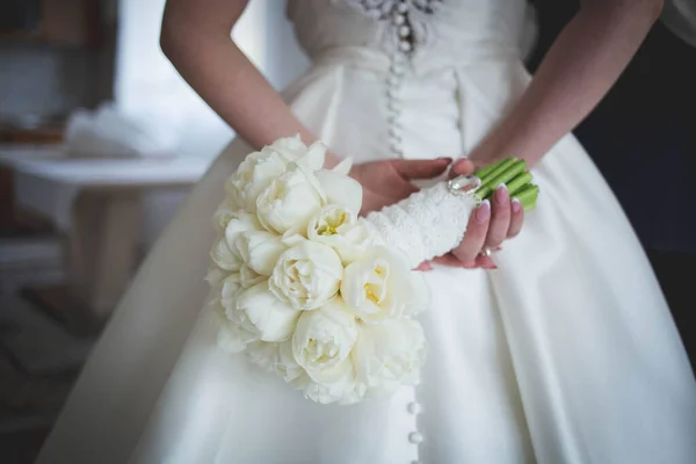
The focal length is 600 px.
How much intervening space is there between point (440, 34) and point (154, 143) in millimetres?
2534

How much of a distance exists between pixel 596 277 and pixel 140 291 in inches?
21.7

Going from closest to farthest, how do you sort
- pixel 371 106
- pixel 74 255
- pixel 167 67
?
1. pixel 371 106
2. pixel 74 255
3. pixel 167 67

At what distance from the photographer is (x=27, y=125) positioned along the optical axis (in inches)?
174

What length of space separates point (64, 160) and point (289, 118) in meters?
2.41

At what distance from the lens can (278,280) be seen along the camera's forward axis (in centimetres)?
49

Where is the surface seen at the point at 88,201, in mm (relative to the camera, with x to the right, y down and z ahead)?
(-1146, -136, 2637)

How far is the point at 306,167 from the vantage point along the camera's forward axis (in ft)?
1.76

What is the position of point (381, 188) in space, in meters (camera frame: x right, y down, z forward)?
(0.04, -0.05, 0.66)

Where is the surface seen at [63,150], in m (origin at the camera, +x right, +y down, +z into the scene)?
(-1.40, -0.40, 2.93)

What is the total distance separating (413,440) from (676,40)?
2.31 ft

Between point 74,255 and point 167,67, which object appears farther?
point 167,67

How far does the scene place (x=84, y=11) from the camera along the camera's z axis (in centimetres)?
476

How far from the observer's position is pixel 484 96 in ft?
2.41

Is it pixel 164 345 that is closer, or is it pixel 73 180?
pixel 164 345

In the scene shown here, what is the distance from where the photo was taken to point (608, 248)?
694mm

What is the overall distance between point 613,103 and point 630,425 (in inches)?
21.3

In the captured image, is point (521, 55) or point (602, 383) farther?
point (521, 55)

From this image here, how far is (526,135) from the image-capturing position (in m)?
0.67

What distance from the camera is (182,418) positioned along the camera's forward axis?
1.93 ft

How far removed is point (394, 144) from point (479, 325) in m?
0.23

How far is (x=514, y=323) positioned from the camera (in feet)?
2.05

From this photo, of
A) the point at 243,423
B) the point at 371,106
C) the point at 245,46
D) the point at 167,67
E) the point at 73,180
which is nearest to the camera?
the point at 243,423
